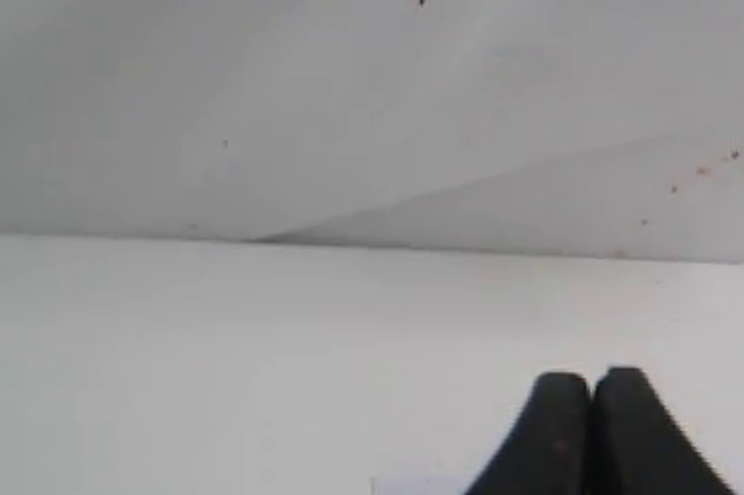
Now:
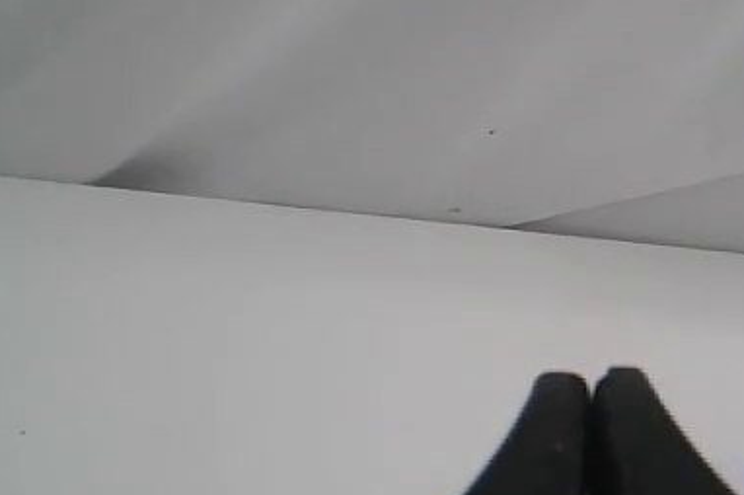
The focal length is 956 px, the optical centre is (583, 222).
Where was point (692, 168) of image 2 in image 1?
[441, 174]
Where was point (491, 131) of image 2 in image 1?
[227, 144]
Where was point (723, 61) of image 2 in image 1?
[464, 70]
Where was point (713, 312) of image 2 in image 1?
[465, 317]
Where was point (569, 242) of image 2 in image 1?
[319, 253]
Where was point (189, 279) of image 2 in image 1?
out of view
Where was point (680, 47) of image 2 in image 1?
[420, 57]
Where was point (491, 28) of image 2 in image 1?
[218, 40]
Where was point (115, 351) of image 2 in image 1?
out of view
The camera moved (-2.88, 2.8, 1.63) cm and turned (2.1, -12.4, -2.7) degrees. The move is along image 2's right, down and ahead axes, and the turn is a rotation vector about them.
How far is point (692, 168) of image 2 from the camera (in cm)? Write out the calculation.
Same point in image 1: (441, 174)
Lens distortion: small
Without the rotation = (441, 174) rotated by (-2.1, 12.4, 2.7) degrees = (651, 208)
Parallax in x = 651 - 692 = -41 px
Pixels from centre = 651 - 583 = 68 px
Depth = (focal length * move right - pixels from centre * move ahead) / parallax = (956 * (-2.88) - 68 * 1.63) / (-41) = (-2753.28 - 110.84) / (-41) = -2864.12 / (-41) = 69.9 cm
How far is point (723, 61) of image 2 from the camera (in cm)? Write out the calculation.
Same point in image 1: (464, 70)
Lens distortion: small
Without the rotation = (464, 70) rotated by (-2.1, 12.4, 2.7) degrees = (678, 106)
Parallax in x = 678 - 723 = -45 px
Pixels from centre = 678 - 583 = 95 px
Depth = (focal length * move right - pixels from centre * move ahead) / parallax = (956 * (-2.88) - 95 * 1.63) / (-45) = (-2753.28 - 154.85) / (-45) = -2908.13 / (-45) = 64.6 cm
